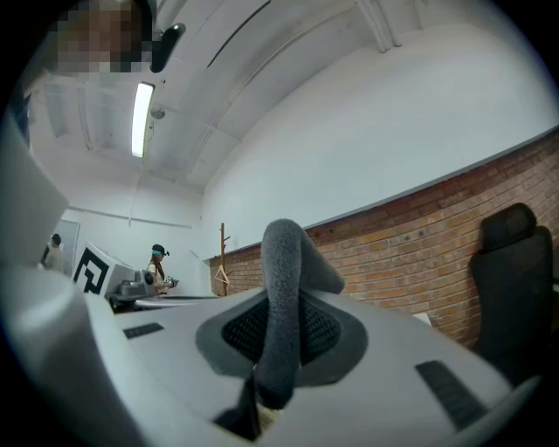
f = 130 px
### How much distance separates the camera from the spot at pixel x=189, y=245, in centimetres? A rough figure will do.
234

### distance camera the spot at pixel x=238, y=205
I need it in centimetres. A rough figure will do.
159

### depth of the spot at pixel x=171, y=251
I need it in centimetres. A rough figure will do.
205

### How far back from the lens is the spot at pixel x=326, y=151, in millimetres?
861

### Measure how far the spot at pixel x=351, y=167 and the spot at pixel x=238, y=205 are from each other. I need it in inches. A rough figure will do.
52

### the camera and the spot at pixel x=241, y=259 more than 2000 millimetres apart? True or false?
false

